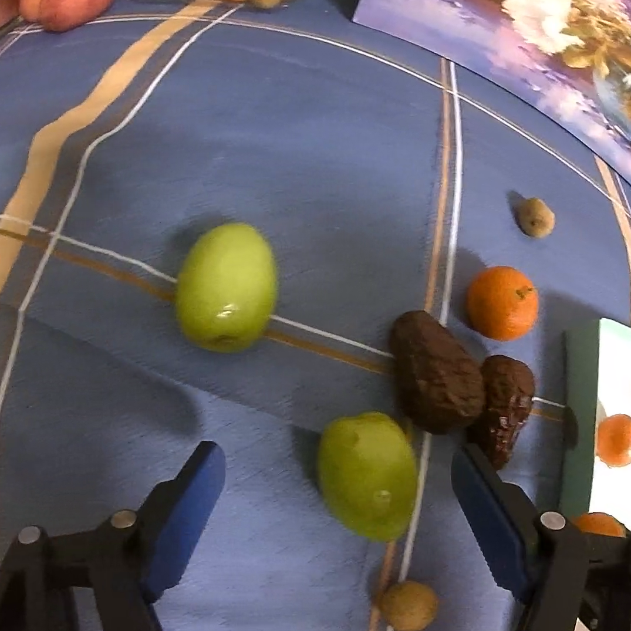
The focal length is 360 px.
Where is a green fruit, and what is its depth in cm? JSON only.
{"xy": [367, 473], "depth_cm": 11.7}
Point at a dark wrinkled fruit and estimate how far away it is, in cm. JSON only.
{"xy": [439, 386], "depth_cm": 13.7}
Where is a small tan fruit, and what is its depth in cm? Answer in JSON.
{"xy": [410, 603], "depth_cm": 12.4}
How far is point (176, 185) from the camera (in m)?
0.150
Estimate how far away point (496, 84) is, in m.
0.252
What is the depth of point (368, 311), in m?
0.164
